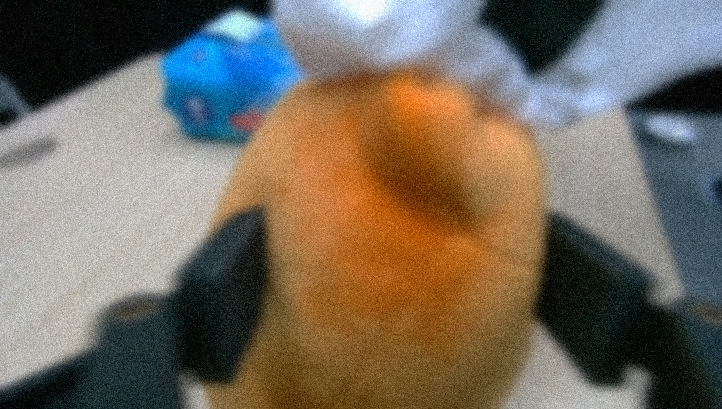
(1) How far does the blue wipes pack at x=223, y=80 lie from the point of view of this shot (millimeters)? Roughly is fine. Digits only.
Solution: 288
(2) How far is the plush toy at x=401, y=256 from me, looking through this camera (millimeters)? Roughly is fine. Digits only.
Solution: 71
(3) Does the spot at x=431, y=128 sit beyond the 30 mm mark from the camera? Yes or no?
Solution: yes
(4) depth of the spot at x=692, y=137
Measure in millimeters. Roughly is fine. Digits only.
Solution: 1269
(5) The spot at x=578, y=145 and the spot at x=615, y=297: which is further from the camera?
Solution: spot at x=578, y=145
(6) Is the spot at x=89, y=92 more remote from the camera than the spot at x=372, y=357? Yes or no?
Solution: yes
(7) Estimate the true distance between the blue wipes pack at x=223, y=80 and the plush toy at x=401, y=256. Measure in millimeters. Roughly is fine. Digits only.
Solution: 268
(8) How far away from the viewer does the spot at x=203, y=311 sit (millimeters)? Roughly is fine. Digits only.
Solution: 63
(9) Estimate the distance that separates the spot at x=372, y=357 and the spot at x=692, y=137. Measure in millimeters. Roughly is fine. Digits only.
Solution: 1677
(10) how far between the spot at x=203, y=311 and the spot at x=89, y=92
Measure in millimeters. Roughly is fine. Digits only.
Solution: 522
